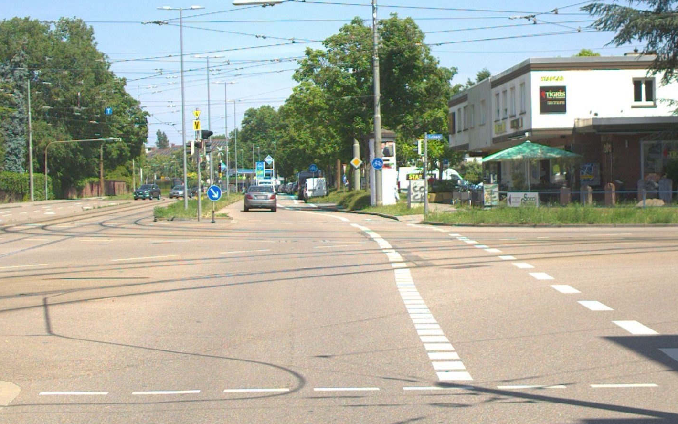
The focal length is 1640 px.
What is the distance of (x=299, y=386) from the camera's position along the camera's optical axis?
483 inches

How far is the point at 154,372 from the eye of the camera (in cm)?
1329

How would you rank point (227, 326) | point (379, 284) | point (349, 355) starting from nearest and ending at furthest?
point (349, 355) → point (227, 326) → point (379, 284)

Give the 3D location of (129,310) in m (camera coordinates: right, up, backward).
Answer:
(-2.48, -1.15, -19.31)

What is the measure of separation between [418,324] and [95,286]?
8.10m

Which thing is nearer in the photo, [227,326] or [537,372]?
[537,372]

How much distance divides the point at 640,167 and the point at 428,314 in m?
57.0

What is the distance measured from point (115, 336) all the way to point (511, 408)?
6195mm

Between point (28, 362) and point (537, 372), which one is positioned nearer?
point (537, 372)

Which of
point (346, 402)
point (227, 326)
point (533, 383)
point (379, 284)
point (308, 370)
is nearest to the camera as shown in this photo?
point (346, 402)

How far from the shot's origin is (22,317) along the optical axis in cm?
1852

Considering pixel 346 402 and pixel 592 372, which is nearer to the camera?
pixel 346 402

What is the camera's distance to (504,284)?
76.6 ft

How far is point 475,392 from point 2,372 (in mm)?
4034

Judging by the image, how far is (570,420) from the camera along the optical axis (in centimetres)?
1051

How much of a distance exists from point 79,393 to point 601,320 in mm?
7278

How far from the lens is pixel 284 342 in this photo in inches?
610

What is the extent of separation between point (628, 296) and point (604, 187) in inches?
1715

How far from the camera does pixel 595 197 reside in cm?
6426

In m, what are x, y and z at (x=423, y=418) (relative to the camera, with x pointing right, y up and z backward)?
(0.55, -1.34, -10.68)

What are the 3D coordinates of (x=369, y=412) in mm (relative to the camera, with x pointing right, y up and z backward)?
(204, -1322, -10852)

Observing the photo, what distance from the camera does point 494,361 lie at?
13.8 metres

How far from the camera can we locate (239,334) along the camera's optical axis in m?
16.2
